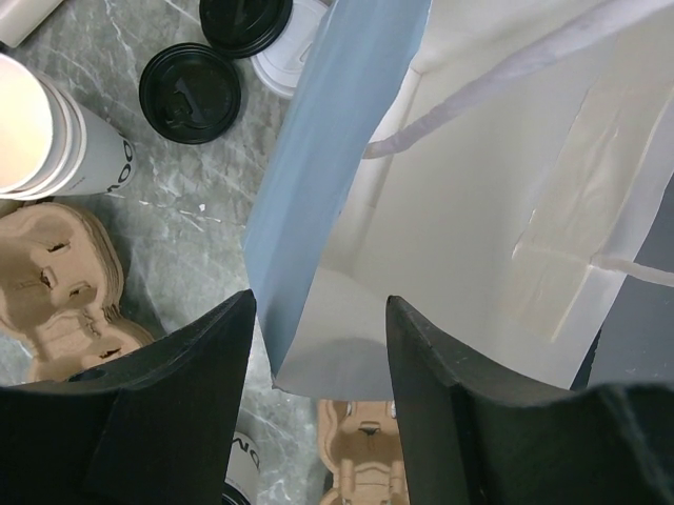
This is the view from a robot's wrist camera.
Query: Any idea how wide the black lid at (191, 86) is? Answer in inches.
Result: 3.6 inches
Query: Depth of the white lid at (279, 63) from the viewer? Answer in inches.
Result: 14.5 inches
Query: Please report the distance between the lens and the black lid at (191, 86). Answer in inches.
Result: 15.1 inches
